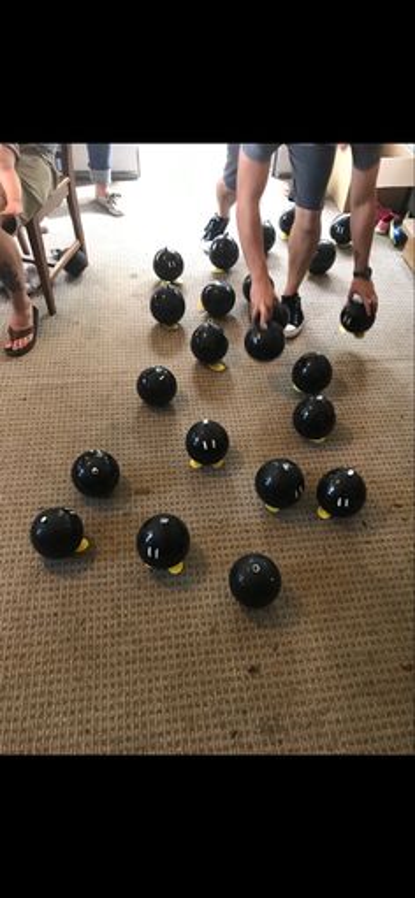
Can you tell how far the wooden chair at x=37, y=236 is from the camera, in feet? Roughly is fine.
9 ft
